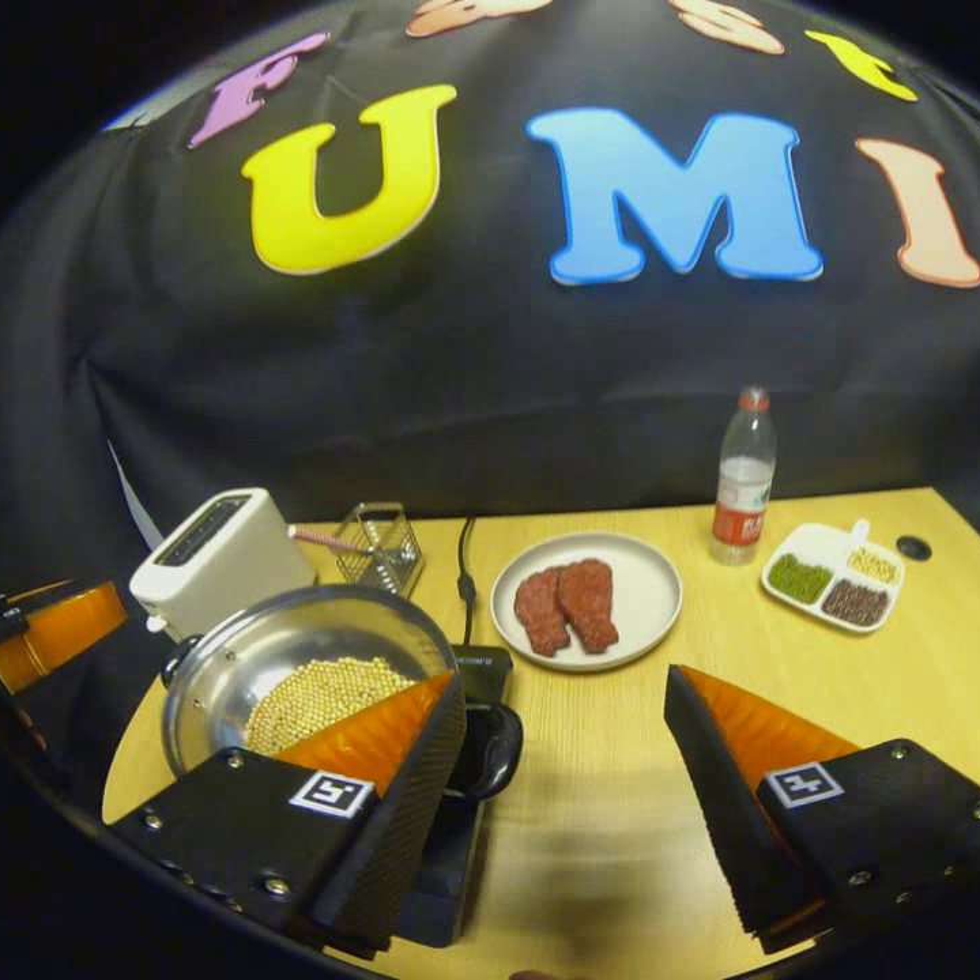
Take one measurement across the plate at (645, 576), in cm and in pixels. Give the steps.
Actual size ≈ 20.8 cm
Opposite edges: (490, 602), (682, 602)
Size in pixels = 682 - 490 = 192 px
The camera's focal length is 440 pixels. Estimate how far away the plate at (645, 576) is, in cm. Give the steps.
Distance from the camera = focal length × actual size / size in pixels = 440 × 20.8 / 192 = 47.7 cm
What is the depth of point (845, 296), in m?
0.420
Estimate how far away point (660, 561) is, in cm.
48.9
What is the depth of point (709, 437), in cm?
56.1
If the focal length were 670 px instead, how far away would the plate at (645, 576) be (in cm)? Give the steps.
Distance from the camera = focal length × actual size / size in pixels = 670 × 20.8 / 192 = 72.6 cm
